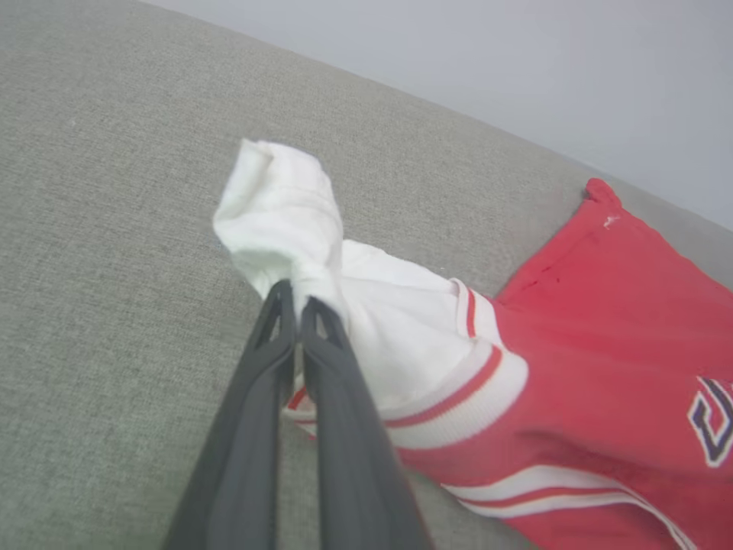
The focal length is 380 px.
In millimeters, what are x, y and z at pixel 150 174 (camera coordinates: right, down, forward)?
(-120, -56, 192)

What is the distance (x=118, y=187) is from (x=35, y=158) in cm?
4.6

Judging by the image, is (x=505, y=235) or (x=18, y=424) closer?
(x=18, y=424)

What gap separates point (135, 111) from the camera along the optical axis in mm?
218

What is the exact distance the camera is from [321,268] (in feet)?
0.317

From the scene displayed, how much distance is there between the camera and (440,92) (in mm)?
584

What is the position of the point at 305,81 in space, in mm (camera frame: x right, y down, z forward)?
(-56, -178, 334)

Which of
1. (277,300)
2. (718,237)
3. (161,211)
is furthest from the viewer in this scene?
(718,237)

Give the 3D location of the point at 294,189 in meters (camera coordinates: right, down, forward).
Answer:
(-0.021, -0.025, 0.108)

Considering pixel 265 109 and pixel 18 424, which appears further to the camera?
pixel 265 109

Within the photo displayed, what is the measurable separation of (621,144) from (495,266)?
560 millimetres

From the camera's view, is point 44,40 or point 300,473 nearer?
point 300,473

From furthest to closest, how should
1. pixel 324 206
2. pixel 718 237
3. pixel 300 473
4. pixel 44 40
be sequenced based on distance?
pixel 718 237, pixel 44 40, pixel 300 473, pixel 324 206

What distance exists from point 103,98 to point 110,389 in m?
0.192

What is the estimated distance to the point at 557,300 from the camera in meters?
0.263

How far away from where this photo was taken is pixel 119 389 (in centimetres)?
13.3

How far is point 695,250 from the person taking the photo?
422mm

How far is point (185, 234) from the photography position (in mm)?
179

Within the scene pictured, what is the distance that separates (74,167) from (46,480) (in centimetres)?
15.0

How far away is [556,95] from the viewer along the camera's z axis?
0.592m

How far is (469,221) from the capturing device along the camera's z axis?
0.907ft

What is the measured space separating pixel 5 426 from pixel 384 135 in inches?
11.70

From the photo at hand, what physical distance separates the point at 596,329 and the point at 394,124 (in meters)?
0.222
